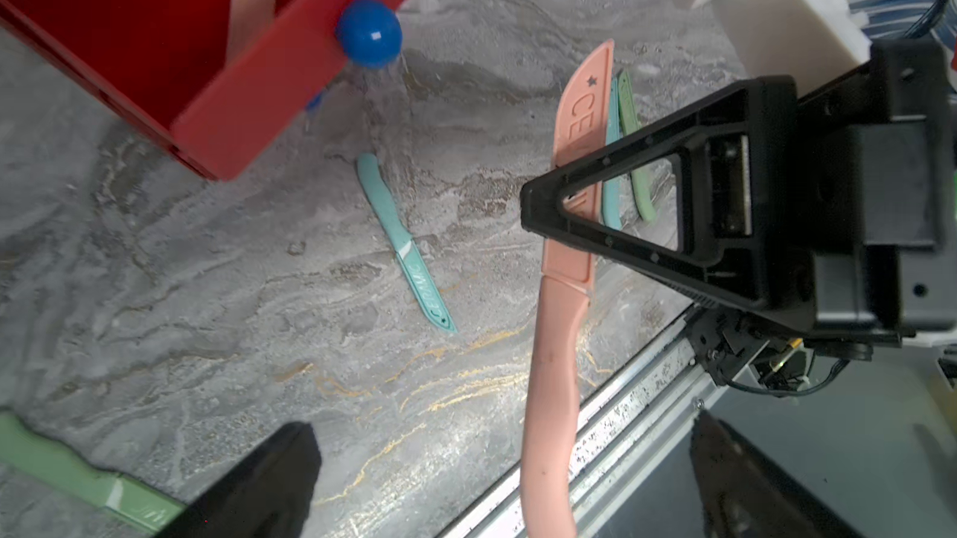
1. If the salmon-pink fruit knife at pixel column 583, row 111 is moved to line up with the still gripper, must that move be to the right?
no
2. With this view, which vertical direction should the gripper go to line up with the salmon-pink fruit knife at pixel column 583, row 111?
up
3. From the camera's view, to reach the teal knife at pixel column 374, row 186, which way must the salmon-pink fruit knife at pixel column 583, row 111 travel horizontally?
left
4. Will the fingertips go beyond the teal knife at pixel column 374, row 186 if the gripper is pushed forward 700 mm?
yes
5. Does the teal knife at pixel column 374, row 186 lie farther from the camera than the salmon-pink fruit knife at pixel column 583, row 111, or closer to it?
farther
